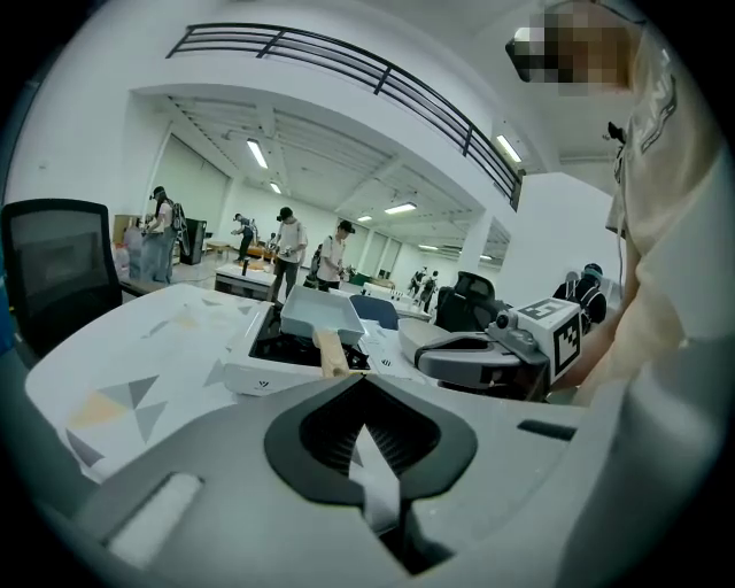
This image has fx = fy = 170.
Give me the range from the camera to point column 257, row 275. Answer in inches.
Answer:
The camera is 66.2 inches from point column 257, row 275.
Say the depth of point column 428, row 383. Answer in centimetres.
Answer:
44.4 centimetres or so.
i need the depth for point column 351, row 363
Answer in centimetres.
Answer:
I'd say 30.6 centimetres.
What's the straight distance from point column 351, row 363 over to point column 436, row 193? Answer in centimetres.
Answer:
354.7 centimetres or so.
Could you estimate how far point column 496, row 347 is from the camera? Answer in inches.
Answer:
That's 6.1 inches.
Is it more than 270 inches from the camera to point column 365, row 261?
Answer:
no
